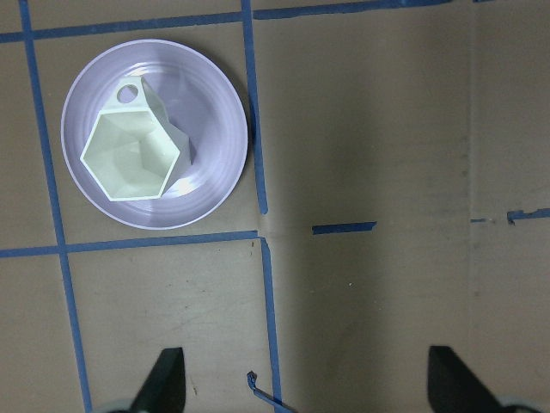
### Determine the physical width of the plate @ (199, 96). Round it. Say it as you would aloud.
Twenty centimetres.

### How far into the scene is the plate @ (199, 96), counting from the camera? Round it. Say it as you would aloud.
Forty-four centimetres.

